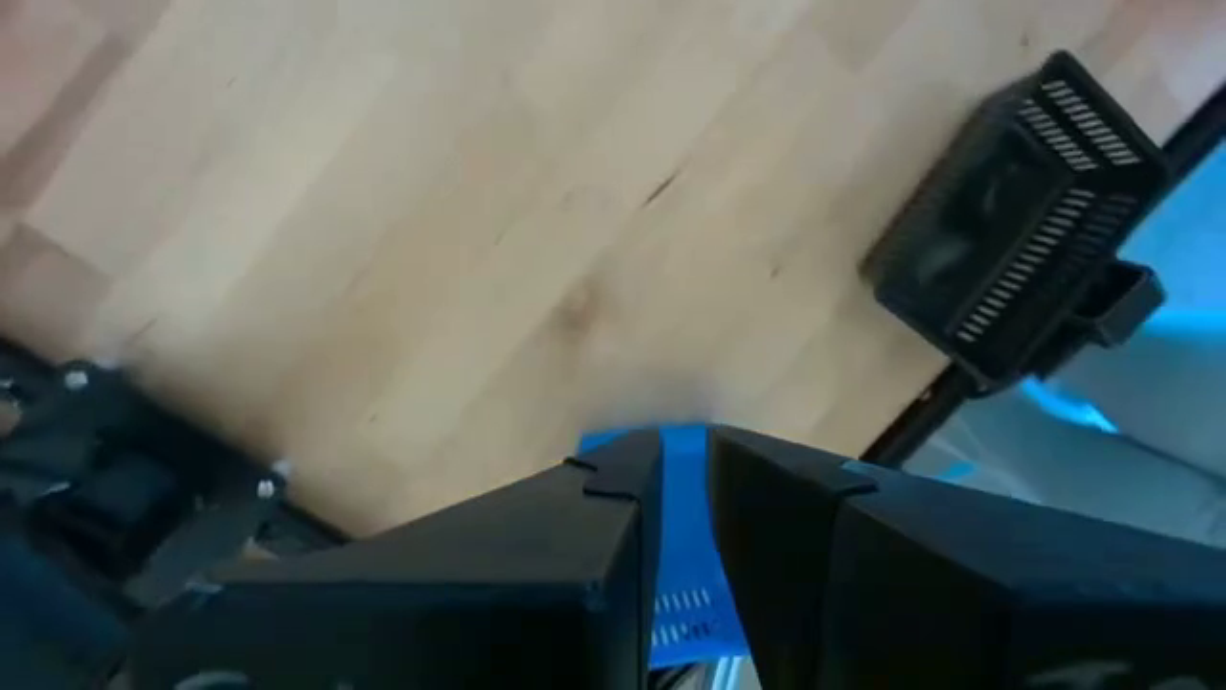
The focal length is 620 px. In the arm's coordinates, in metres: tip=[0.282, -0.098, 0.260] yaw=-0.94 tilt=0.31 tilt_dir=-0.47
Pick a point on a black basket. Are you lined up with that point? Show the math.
Black basket: pixel (993, 252)
Spot straight below the gripper: (508, 292)
Offset right in the image ≈ 0.306 m
Offset up in the image ≈ 0.022 m
Image right, in the arm's axes = (cos(yaw), sin(yaw)) = (cos(-0.94), sin(-0.94)) = (0.590, -0.808)
Image up, in the arm's axes = (-sin(yaw), cos(yaw)) = (0.808, 0.590)
Move = offset right × image right + offset up × image up = 0.306 × (0.590, -0.808) + 0.022 × (0.808, 0.590) = (0.198, -0.234) m
New position = tip + move = (0.282, -0.098) + (0.198, -0.234) = (0.480, -0.332) m
Length of the move = √(0.198² + (-0.234)²) = 0.307 m
Lined up (within 0.02 m)? 0.307 ≥ 0.02, so no
